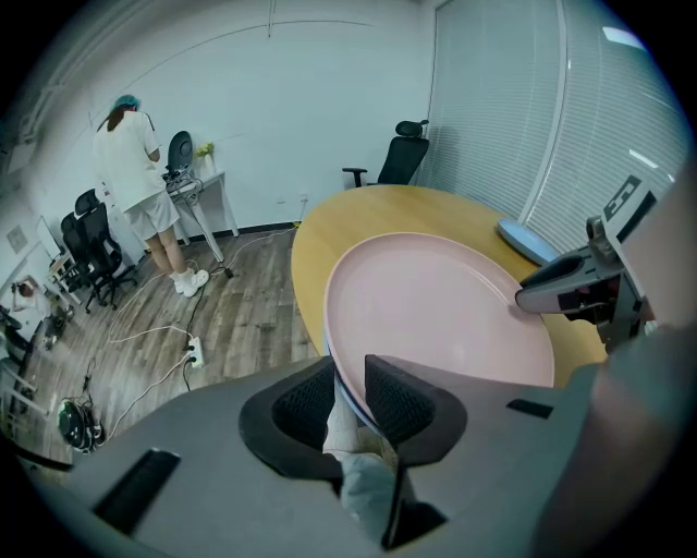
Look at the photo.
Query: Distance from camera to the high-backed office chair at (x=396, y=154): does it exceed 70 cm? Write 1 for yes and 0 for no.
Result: 1
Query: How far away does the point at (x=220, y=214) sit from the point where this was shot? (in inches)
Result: 61.8 in
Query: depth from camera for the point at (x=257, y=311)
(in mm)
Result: 1074 mm
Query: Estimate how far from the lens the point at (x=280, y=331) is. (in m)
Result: 0.982 m
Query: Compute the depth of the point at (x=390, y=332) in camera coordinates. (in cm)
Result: 14.4 cm
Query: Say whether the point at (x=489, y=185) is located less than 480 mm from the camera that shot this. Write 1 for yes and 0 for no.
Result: 0
